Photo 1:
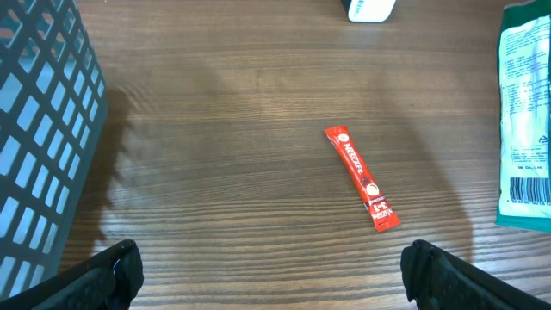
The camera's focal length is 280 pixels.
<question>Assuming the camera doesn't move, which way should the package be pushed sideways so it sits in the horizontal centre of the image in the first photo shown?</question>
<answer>left</answer>
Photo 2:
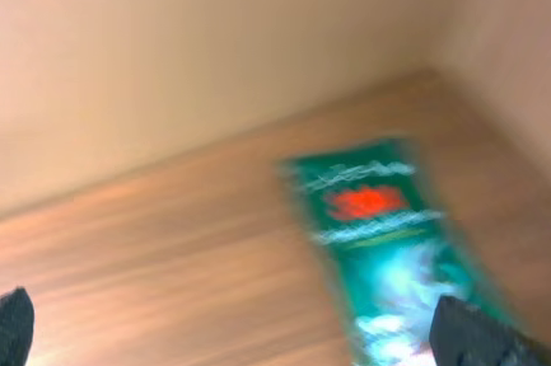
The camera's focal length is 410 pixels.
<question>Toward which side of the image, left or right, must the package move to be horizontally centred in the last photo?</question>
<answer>left</answer>
